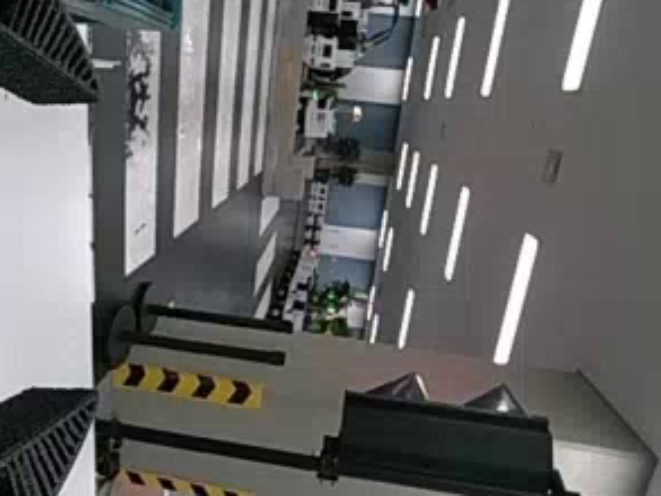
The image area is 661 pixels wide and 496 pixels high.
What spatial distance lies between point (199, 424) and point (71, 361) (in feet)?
7.094

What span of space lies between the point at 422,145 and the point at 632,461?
8.490 meters

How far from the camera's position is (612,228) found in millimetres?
3092

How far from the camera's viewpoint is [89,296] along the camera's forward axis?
1.971 feet

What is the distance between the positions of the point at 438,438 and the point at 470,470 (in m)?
0.148

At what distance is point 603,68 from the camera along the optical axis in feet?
11.355

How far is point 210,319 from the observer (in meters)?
2.832

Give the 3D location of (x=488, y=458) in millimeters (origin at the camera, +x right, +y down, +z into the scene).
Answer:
(541, 731, 1744)

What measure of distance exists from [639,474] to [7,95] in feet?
9.814

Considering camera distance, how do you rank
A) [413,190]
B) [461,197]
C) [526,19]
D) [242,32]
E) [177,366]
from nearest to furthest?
1. [177,366]
2. [242,32]
3. [526,19]
4. [461,197]
5. [413,190]

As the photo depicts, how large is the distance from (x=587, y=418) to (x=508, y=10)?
4.771 meters

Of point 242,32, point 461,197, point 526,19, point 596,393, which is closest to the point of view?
point 596,393

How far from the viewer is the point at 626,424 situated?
2699mm

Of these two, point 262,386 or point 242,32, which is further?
point 242,32

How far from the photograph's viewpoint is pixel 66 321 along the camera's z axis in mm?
554

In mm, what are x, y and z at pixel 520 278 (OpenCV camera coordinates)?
(1600, 259, 4330)

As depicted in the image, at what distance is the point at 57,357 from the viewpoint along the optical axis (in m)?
0.545

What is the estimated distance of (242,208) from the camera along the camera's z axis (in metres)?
5.429

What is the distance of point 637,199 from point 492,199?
256.2 cm

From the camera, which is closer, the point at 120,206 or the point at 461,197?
the point at 120,206

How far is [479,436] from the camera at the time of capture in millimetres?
1753

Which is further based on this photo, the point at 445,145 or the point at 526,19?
the point at 445,145

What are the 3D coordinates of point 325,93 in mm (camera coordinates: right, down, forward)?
(-104, -2910, 9205)
